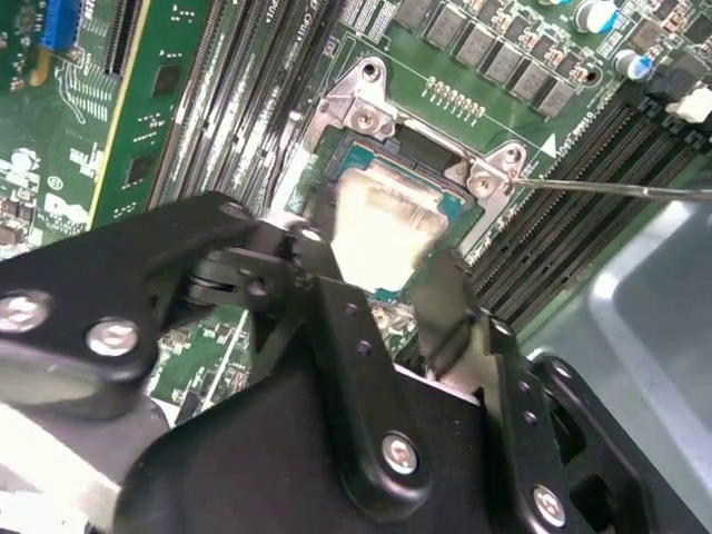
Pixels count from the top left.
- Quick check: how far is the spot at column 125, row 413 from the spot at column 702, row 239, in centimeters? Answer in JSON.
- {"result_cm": 17.9}
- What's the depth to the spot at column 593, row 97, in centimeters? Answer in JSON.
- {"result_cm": 14.0}
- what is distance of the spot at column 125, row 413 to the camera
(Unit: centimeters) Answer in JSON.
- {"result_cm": 6.1}
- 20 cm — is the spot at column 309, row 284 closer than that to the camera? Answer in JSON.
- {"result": true}
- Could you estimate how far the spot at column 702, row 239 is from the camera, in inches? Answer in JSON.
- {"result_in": 5.9}
